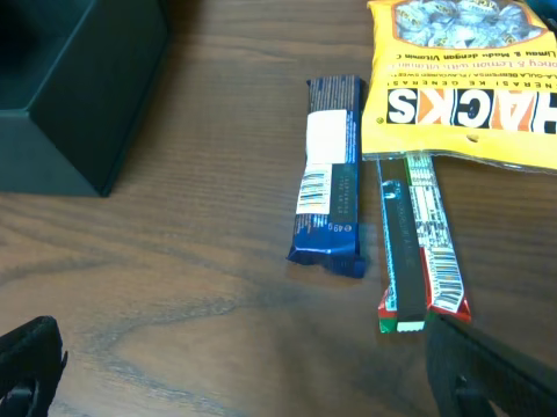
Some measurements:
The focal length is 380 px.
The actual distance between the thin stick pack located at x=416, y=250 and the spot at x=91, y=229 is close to nineteen centimetres.
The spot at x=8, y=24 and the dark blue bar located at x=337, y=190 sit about thirty-five centimetres from each other.
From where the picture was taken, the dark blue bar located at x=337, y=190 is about twenty centimetres away.
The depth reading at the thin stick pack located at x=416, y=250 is eighteen centimetres.
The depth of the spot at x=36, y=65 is thirty-two centimetres.
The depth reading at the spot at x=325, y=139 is twenty-two centimetres.
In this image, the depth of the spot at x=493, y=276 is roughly nineteen centimetres.
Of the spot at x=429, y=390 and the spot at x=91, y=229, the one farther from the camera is the spot at x=91, y=229.
